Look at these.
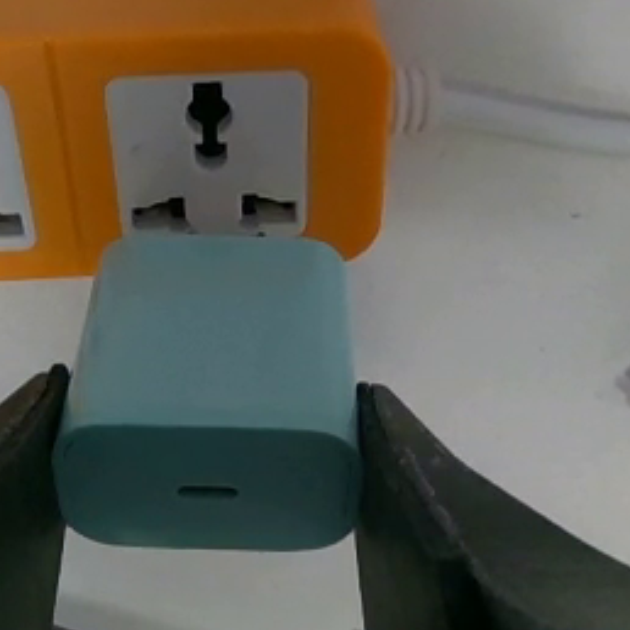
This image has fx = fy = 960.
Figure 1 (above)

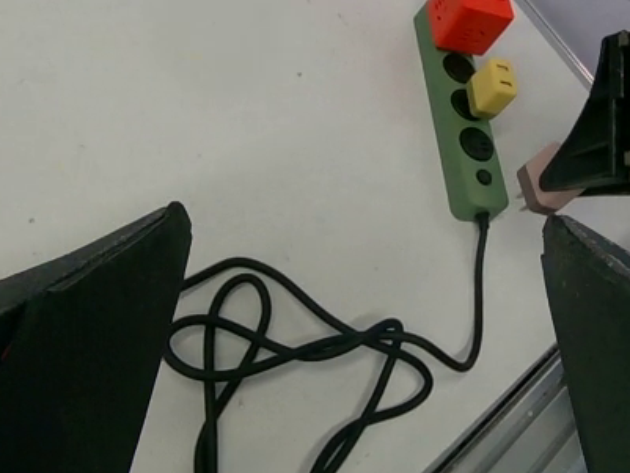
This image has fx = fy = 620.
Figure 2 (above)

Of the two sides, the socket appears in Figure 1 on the left.
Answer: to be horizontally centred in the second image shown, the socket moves left.
